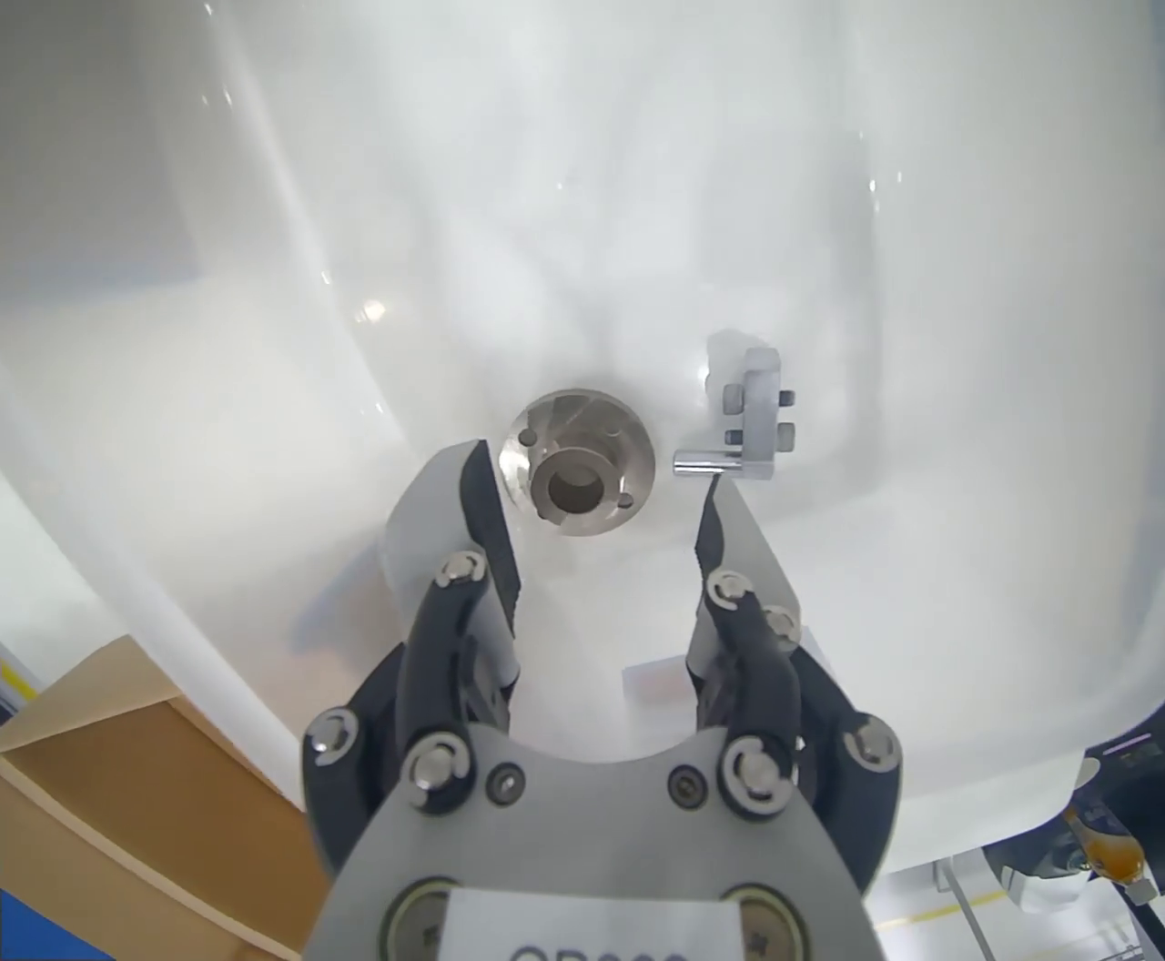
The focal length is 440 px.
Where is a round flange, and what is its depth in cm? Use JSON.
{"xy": [576, 461], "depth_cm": 14.9}
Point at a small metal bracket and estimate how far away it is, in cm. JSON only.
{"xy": [758, 399], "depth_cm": 14.4}
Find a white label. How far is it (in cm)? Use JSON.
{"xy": [487, 925], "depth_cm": 4.6}
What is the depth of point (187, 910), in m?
0.32
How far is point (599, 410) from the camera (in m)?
0.15
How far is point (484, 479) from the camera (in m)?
0.12
